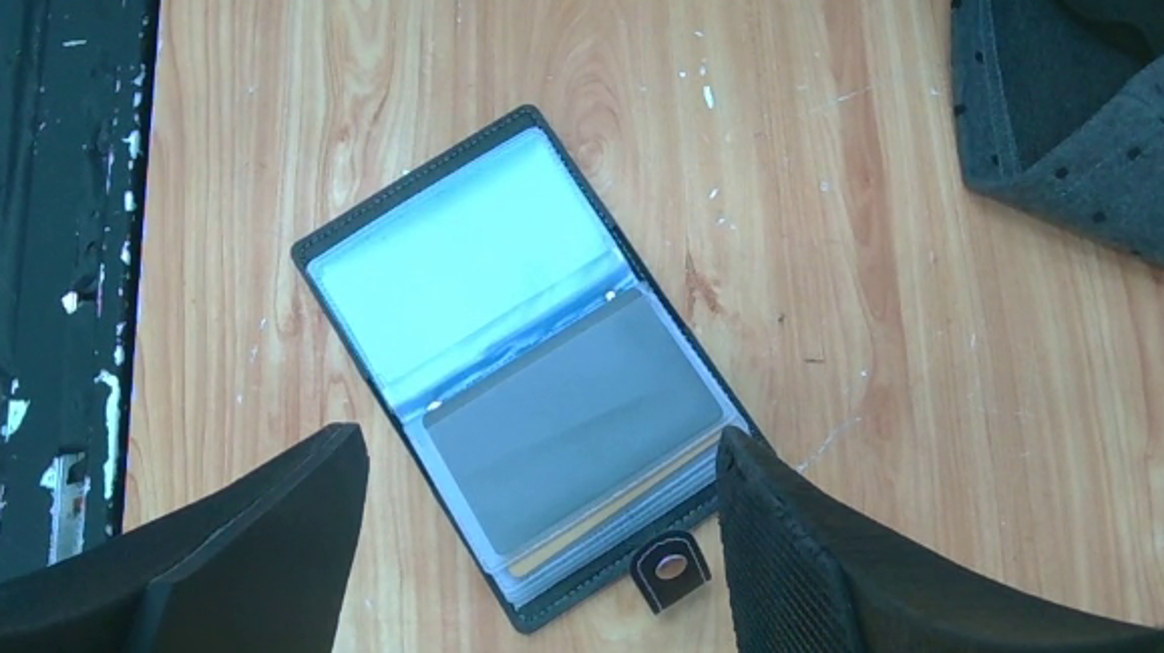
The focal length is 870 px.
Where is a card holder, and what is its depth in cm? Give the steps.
Location: (551, 390)
Endpoints: (416, 169), (645, 545)
Apparent size = sqrt((645 - 416)**2 + (545 - 169)**2) = 440 px
Real size ~ 15.4 cm
Depth = focal length * real size / apparent size = 870 * 15.4 / 440 = 30.4 cm
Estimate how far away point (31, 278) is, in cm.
31.3
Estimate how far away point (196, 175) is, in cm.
32.0
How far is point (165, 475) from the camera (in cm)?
29.7
